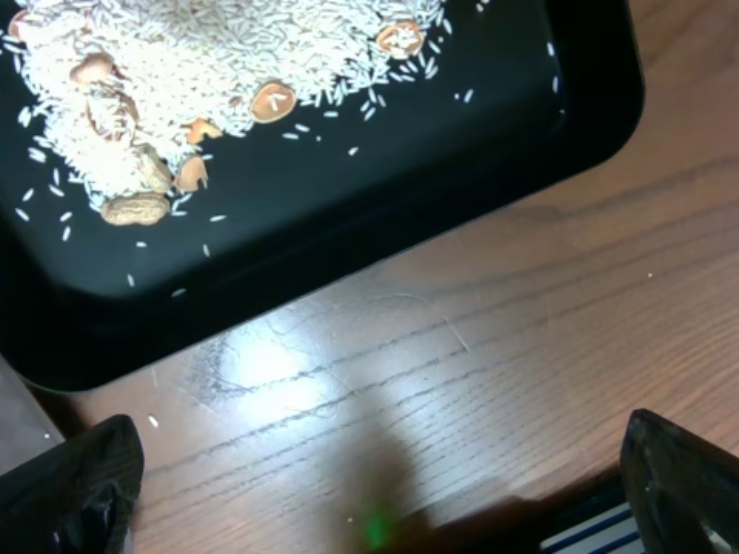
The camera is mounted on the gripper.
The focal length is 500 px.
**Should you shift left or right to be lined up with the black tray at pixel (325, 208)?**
left

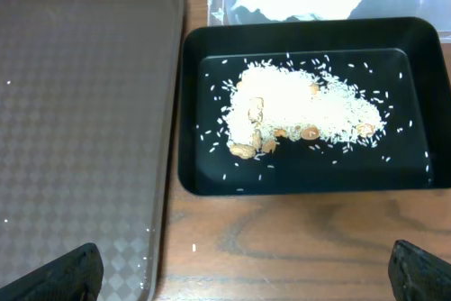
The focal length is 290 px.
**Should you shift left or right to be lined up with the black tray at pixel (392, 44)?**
right

